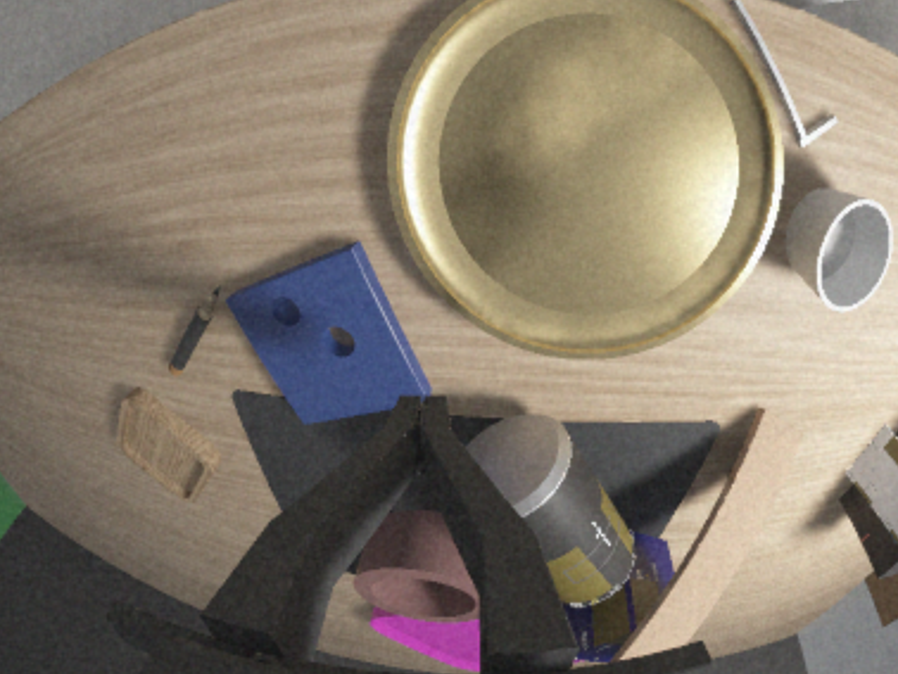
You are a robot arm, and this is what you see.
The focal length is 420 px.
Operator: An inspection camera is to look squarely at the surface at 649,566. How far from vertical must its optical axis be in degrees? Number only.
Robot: 90
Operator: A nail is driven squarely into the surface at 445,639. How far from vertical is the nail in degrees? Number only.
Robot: 2
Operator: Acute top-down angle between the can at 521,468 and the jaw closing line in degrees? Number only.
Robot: 58
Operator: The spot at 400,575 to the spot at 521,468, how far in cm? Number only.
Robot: 13.3
